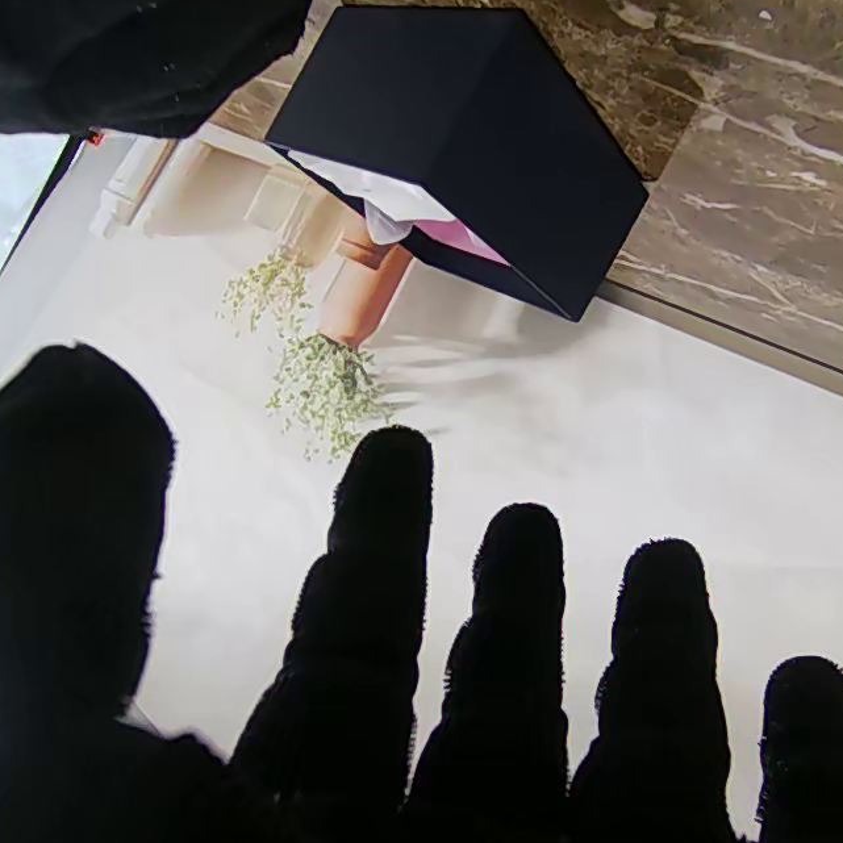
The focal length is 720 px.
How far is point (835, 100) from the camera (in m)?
0.223
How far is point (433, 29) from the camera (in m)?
0.292
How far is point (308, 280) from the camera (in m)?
0.822
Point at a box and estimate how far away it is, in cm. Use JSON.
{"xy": [463, 144], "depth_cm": 27.4}
